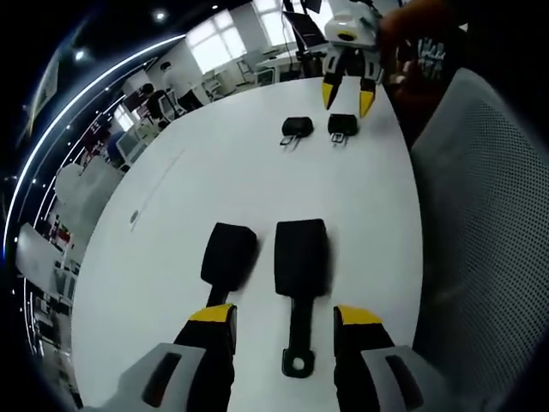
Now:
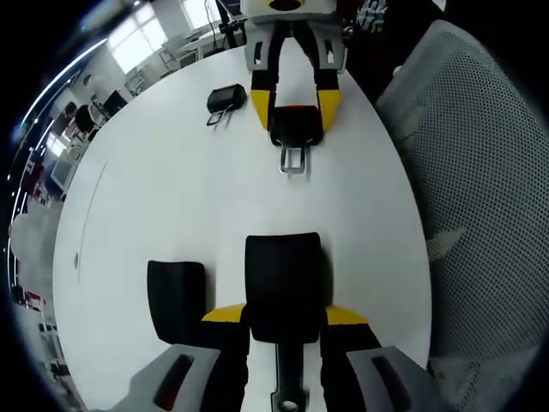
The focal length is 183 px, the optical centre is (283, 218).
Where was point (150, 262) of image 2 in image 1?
[217, 223]
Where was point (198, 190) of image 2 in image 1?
[265, 187]
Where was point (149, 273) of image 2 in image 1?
[215, 230]
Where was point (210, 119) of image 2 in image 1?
[283, 141]
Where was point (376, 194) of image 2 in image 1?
[391, 213]
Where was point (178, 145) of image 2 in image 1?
[254, 153]
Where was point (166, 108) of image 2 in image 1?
[245, 120]
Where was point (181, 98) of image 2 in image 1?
[259, 115]
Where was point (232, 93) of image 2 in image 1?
[302, 124]
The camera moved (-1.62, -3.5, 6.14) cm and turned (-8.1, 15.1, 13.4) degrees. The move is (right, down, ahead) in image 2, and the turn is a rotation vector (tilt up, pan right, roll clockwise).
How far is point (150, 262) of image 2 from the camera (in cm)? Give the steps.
In image 1: (217, 223)
Lens distortion: too large to triangulate
Depth by eye: about 12.1 cm
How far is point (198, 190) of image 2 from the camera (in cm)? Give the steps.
In image 1: (265, 187)
Lens distortion: too large to triangulate
Depth by eye: about 17.5 cm
